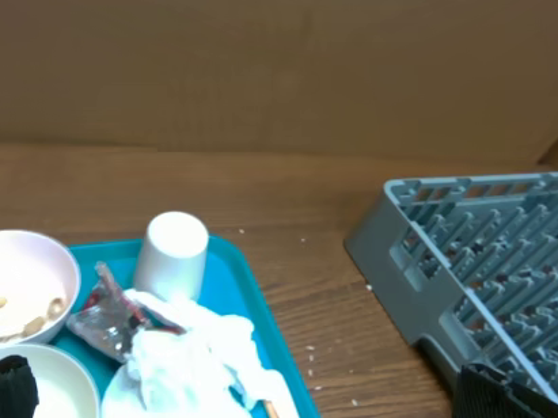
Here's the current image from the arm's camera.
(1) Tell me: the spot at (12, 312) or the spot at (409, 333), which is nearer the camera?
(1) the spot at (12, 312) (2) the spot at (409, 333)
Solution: (1)
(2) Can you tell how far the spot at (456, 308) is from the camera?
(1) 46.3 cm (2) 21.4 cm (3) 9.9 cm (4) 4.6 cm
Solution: (1)
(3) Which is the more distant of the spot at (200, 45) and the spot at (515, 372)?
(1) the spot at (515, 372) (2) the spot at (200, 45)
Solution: (2)
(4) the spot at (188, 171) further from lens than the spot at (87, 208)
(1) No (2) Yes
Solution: (2)
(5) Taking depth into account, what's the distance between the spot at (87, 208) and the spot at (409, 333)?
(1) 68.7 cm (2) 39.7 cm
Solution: (2)
